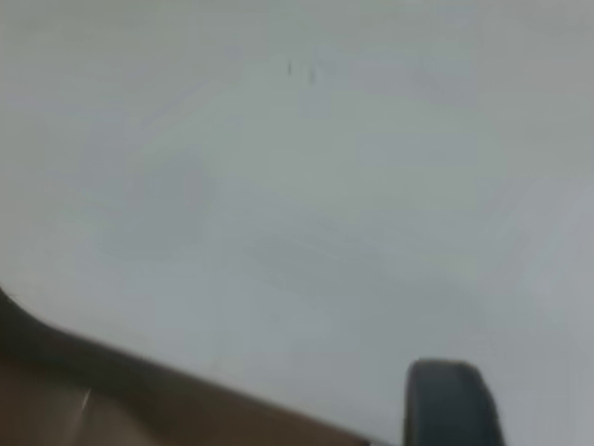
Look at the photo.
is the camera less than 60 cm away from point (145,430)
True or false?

False.

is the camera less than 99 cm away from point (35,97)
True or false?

True.

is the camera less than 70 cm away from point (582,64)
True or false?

True.

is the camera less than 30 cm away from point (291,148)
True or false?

False.

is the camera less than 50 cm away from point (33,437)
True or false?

False.

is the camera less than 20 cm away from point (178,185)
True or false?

False.

